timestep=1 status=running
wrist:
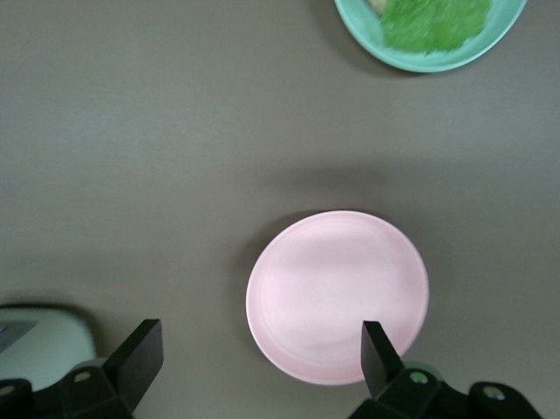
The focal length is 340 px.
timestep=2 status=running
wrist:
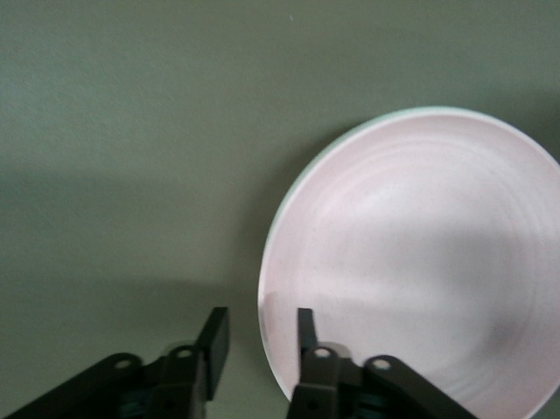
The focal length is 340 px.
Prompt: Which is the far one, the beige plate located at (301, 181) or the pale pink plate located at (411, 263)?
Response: The more distant is the pale pink plate.

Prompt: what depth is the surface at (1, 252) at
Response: It's roughly 19.5cm from the lens.

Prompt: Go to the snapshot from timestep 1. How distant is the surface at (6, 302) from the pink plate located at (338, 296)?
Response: Estimated: 36.7cm.

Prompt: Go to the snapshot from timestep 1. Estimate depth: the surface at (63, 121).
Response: I'd say 33.6cm.

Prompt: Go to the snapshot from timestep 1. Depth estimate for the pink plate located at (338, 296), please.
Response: 38.7cm.

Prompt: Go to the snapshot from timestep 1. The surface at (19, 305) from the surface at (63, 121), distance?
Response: I'd say 20.9cm.

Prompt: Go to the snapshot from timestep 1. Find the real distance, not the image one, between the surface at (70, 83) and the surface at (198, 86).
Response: Approximately 12.5cm.

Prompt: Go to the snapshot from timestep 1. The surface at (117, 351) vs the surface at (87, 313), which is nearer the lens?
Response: Should be the surface at (117, 351).

